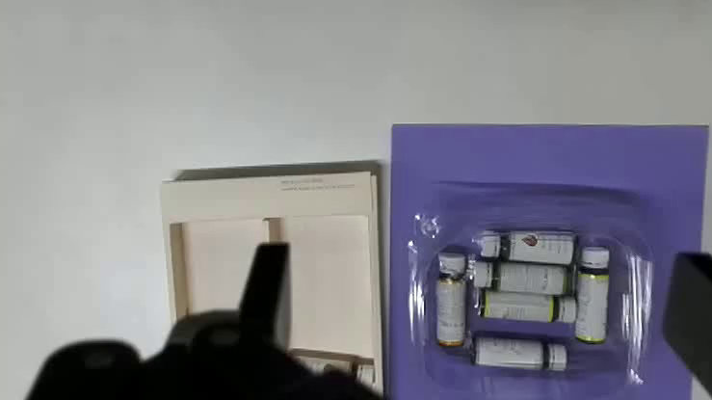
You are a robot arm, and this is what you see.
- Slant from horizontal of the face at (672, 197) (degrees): 2
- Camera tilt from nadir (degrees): 9
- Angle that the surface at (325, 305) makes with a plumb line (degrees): 89
